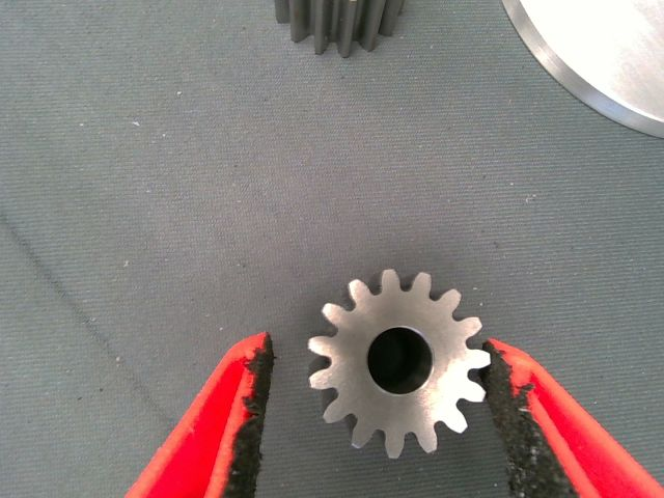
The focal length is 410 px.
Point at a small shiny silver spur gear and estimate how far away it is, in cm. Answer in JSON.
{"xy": [399, 361], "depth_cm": 9.3}
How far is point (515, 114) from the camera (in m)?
0.128
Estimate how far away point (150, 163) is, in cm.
11.7
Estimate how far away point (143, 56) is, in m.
0.122
